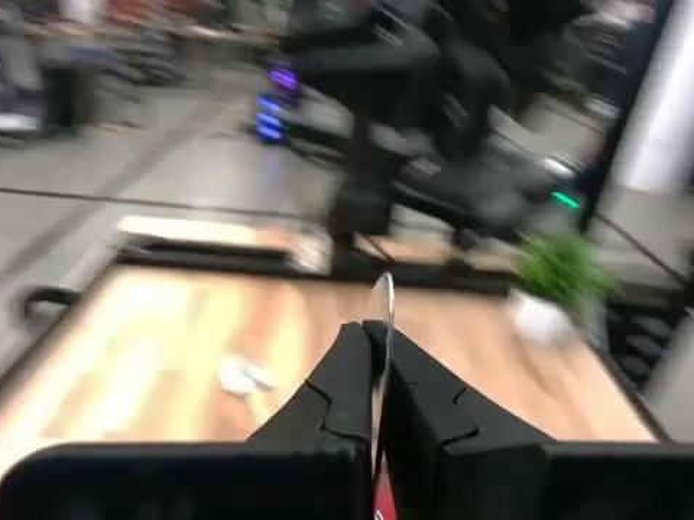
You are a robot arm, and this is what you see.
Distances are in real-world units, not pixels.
distance from pixel (500, 260) to pixel (49, 210) ... 283 cm
pixel (16, 351) distance from viewpoint ... 52 cm
shallower of pixel (49, 210) and pixel (500, 260) ... Pixel (500, 260)
depth to pixel (233, 192) ... 329 cm
viewer distance to pixel (477, 327) ... 69 cm
sensor-to-pixel (642, 217) distance ... 358 cm
camera range to pixel (250, 59) ... 529 cm
